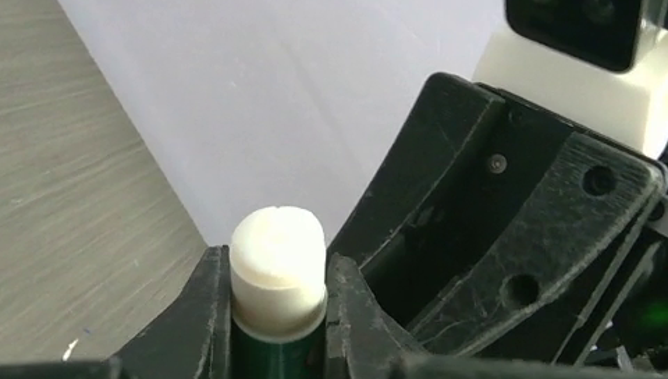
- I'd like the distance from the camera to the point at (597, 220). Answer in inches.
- 5.7 in
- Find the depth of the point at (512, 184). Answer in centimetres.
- 16.8 cm
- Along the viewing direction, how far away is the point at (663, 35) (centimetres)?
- 16.0 cm
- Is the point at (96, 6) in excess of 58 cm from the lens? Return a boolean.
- True
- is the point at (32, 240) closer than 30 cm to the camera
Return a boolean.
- False
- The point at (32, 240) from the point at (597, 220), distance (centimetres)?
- 51.3 cm
